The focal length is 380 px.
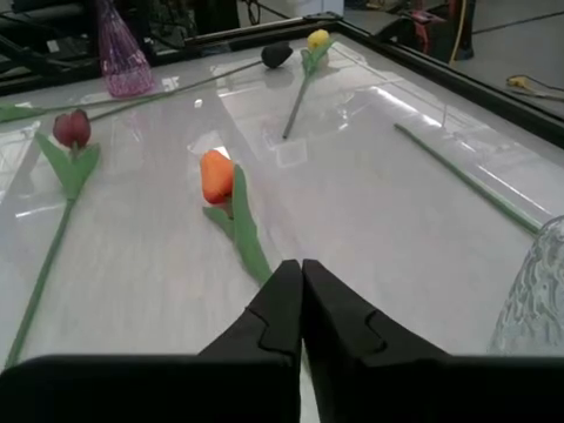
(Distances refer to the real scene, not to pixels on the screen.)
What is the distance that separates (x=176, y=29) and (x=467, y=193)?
0.61 metres

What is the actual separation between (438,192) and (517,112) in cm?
15.6

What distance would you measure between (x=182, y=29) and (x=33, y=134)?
1.201 ft

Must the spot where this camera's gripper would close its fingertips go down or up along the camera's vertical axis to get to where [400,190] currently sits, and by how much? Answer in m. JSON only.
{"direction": "up", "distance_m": 0.035}

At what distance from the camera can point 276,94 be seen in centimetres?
48.4

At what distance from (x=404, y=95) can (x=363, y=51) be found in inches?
7.15

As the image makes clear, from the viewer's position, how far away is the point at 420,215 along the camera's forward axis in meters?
0.28

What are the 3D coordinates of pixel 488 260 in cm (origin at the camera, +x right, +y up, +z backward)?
(13.1, -3.1, -24.5)

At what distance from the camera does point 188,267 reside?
26.4cm

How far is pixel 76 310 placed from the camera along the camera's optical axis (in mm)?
242

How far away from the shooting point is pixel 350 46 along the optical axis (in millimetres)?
609

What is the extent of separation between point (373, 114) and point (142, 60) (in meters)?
0.35

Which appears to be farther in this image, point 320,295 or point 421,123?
point 421,123

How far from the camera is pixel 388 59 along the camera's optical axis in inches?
21.51

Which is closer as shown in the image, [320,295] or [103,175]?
[320,295]

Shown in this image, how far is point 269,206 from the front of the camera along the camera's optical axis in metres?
0.31

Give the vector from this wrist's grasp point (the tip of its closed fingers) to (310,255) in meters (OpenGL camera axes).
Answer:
(0.014, -0.011, -0.152)

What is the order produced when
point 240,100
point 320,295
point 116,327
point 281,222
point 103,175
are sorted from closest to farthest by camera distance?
1. point 320,295
2. point 116,327
3. point 281,222
4. point 103,175
5. point 240,100

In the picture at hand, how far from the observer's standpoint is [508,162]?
0.32 m

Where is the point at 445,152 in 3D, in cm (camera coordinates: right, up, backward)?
(14.6, 5.3, -34.3)

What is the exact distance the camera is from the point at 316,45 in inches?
23.74

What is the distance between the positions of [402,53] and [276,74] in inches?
7.07

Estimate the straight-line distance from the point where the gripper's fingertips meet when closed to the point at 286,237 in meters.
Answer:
0.17

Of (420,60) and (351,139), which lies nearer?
(351,139)

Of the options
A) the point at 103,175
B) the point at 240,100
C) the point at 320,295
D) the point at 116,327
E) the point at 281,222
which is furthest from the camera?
the point at 240,100

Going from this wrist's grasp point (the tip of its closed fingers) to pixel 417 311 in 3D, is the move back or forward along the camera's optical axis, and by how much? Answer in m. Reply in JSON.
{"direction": "forward", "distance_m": 0.111}

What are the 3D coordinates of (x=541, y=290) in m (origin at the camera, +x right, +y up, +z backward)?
(0.099, -0.030, -0.148)
